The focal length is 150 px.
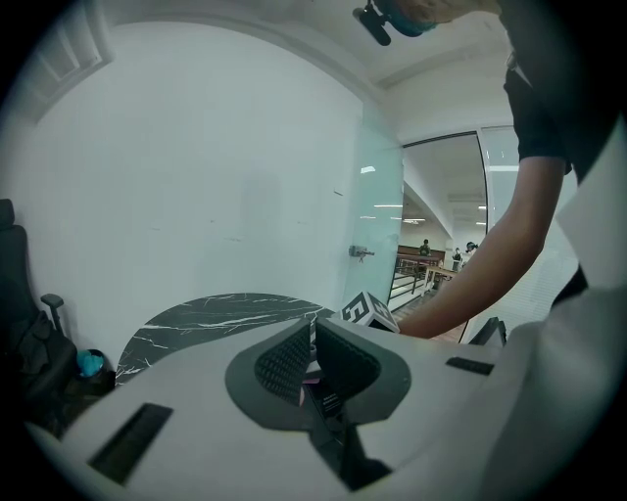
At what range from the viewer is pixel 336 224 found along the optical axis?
1.047 meters

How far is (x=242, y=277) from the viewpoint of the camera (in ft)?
2.411

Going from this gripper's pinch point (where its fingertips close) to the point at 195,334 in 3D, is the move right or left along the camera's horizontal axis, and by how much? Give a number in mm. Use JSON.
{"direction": "left", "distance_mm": 381}

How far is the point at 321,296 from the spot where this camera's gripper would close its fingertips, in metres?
0.972

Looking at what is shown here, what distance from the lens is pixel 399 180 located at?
146.1 cm

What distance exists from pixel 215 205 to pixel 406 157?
6.947 ft

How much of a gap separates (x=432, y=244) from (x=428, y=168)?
265.2 centimetres

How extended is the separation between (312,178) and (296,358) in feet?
3.168

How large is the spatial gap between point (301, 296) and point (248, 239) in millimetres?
497

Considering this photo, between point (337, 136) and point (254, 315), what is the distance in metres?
1.265

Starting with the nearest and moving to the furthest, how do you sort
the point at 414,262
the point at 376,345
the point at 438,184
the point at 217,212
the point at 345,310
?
the point at 376,345, the point at 345,310, the point at 217,212, the point at 438,184, the point at 414,262

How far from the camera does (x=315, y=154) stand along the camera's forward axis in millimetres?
886

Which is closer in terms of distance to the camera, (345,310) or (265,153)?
(345,310)

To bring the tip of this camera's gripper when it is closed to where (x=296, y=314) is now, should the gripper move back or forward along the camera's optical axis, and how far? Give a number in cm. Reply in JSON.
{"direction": "forward", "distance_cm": 51.0}

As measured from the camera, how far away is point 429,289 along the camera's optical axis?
3409mm

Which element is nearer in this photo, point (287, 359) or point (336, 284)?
point (287, 359)

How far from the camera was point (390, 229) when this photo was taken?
1.447 meters

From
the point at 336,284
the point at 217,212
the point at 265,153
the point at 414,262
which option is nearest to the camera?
the point at 217,212

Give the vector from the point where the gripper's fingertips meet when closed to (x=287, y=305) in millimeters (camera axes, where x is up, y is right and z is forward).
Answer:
(-229, -132, 577)

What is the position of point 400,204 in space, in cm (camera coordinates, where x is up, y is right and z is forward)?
(50.6, 99.9, 151.5)

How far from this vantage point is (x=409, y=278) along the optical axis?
3.132 meters

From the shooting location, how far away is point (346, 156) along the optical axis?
3.350ft

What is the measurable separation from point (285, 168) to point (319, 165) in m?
0.253

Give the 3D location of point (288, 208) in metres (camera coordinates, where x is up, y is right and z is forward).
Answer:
(0.229, -0.142, 0.839)

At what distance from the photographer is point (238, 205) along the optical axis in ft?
2.263

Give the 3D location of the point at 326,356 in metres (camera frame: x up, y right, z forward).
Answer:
(-0.075, 0.009, 0.088)
